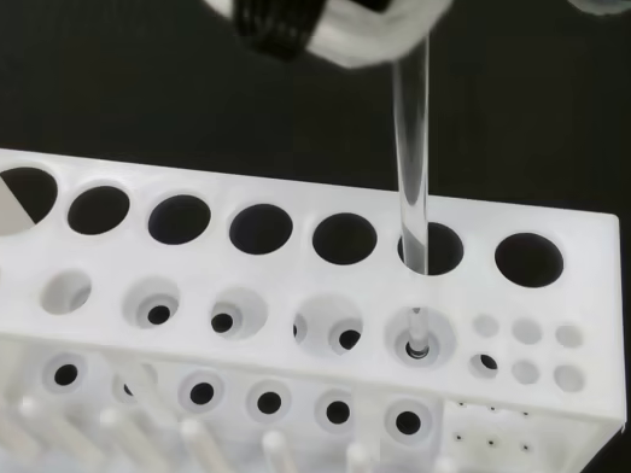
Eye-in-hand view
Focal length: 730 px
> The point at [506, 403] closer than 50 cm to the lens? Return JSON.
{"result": true}
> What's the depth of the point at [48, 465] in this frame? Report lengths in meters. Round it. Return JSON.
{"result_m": 0.29}
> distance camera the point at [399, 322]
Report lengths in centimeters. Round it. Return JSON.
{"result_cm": 23}
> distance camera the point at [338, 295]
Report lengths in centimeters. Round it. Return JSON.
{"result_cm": 23}
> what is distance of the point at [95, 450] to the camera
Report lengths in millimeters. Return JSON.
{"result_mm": 282}
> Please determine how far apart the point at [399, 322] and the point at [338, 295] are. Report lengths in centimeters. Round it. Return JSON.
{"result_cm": 2}
